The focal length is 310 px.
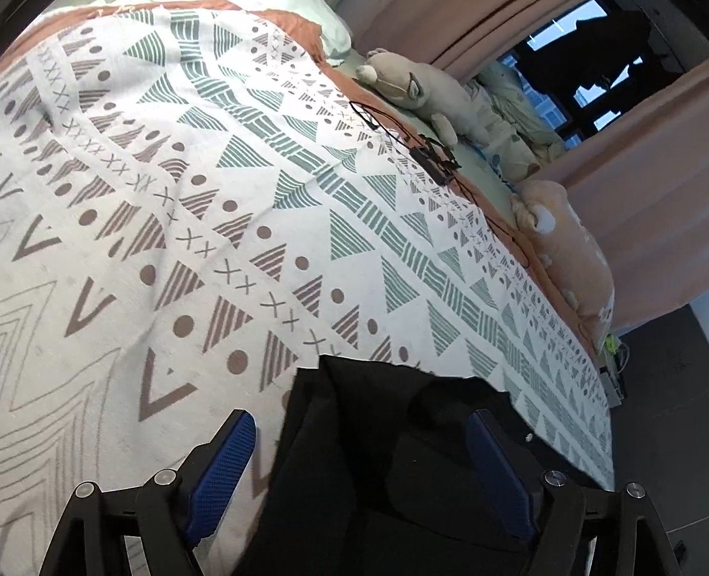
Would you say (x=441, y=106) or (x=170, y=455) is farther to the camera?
(x=441, y=106)

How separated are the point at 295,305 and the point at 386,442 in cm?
13.4

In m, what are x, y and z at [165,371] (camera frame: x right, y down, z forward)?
(-0.119, 0.048, 0.165)

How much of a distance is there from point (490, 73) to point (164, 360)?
1.79m

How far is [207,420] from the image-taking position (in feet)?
0.53

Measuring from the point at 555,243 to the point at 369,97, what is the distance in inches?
28.77

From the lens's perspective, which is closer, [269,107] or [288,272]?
[288,272]

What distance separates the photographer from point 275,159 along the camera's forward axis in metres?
0.36

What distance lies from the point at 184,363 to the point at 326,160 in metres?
0.34

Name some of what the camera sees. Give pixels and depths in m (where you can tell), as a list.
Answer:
- black cable (401, 129)
- black garment (356, 483): 0.190 m
- patterned blanket (203, 203): 0.257 m

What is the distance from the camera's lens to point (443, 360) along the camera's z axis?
355 millimetres

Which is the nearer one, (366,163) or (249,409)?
(249,409)

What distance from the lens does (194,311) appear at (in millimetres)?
201

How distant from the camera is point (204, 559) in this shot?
0.361ft

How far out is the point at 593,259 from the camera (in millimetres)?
925

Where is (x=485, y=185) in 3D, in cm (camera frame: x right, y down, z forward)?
(44.8, -36.9, 98.4)

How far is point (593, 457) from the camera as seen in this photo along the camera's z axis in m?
0.55

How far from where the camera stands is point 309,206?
1.133 ft
